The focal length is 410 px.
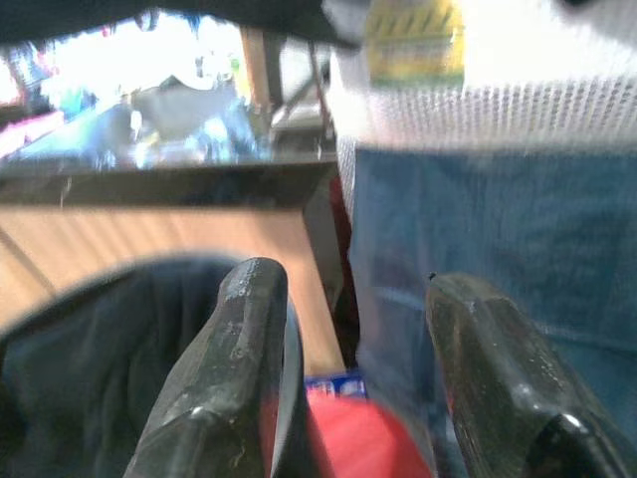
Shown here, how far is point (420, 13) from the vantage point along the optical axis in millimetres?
310

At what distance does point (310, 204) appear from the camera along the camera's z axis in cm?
63.3

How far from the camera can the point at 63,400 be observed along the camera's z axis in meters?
0.273

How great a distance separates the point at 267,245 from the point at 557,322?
0.472 meters

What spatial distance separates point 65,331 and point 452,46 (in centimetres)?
36.0

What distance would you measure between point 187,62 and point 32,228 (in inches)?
22.35

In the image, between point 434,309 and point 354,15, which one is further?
point 354,15

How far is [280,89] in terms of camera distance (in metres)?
0.529

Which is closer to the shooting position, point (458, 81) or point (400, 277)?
point (458, 81)

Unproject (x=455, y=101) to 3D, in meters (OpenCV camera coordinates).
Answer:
(0.116, -0.118, 0.341)

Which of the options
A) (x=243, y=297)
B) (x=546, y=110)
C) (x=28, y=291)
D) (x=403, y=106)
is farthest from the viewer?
(x=28, y=291)

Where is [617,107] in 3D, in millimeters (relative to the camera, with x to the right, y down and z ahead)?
(227, -100, 300)

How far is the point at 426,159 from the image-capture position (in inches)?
15.56

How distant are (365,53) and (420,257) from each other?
0.747ft

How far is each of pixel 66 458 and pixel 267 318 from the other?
29.5 centimetres

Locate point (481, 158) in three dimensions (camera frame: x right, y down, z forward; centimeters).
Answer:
(14.9, -7.3, 36.9)

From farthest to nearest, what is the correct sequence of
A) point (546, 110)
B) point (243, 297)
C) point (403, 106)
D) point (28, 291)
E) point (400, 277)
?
point (28, 291)
point (400, 277)
point (403, 106)
point (546, 110)
point (243, 297)

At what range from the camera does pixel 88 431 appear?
0.876 ft

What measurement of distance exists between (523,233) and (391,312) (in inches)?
7.98

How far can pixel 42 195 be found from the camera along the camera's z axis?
0.868 m

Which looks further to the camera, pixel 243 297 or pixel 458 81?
pixel 458 81

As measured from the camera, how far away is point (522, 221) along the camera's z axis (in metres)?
0.384

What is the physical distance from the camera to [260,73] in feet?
1.730
